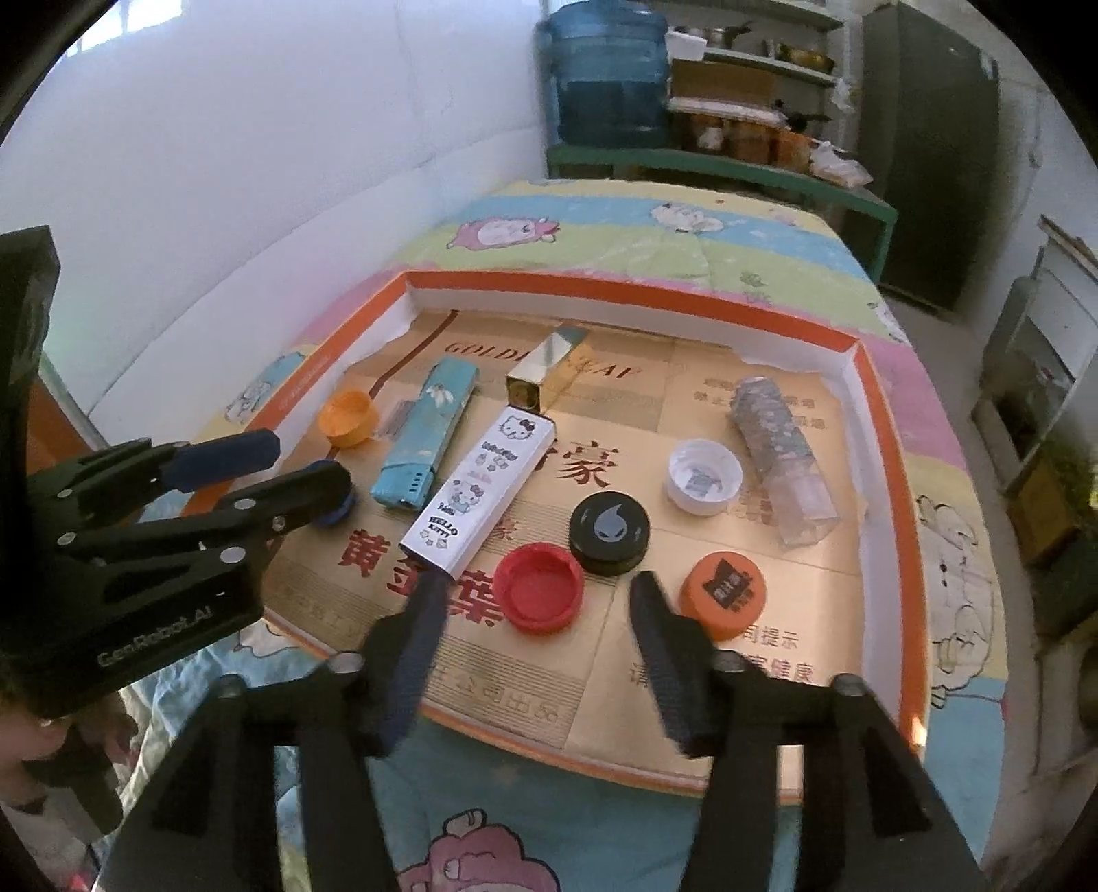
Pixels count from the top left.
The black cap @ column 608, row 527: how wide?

Around 28 millimetres across.

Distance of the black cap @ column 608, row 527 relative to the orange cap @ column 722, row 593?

I'd say 46 millimetres.

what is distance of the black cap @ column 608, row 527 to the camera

145 millimetres.

